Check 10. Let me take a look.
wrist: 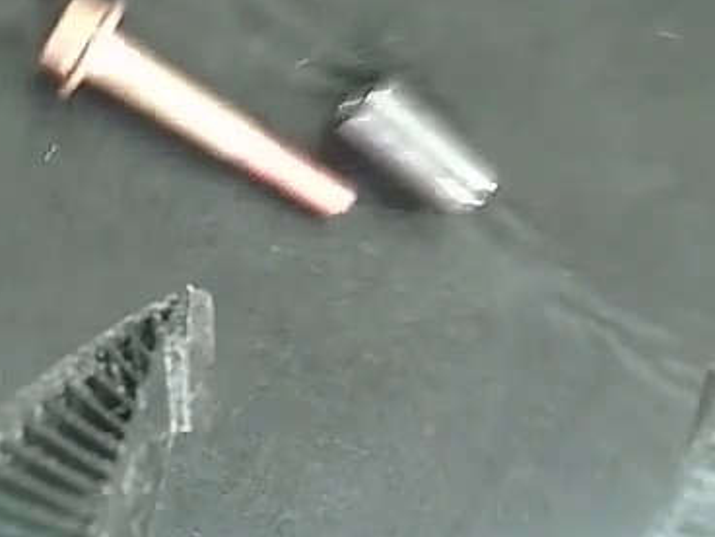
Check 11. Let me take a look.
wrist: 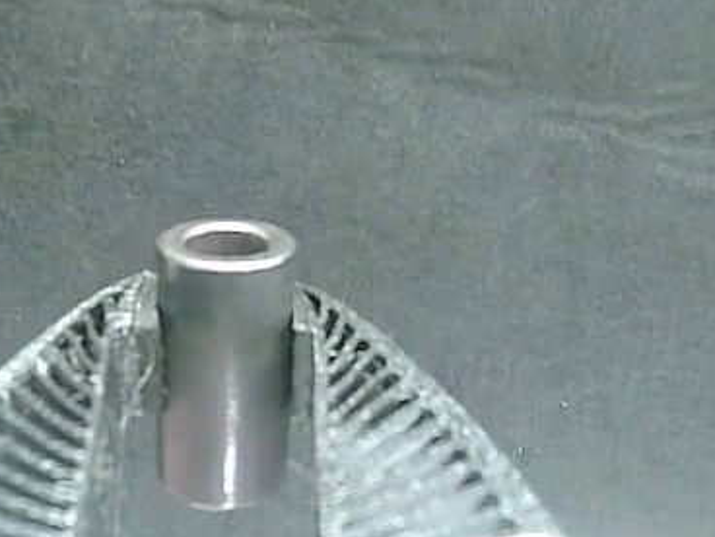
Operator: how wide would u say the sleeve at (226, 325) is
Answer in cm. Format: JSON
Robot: {"answer_cm": 1.8}
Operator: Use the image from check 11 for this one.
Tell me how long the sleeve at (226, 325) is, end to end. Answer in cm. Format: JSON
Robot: {"answer_cm": 4.1}
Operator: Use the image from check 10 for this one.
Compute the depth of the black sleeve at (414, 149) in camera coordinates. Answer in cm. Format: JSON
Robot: {"answer_cm": 20.4}
